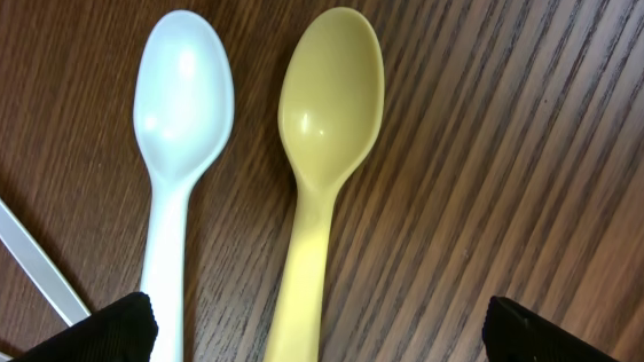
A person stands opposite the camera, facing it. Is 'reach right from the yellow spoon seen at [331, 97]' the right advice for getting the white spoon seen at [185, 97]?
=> Yes.
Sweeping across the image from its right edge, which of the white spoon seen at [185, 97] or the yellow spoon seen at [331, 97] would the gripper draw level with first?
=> The yellow spoon.
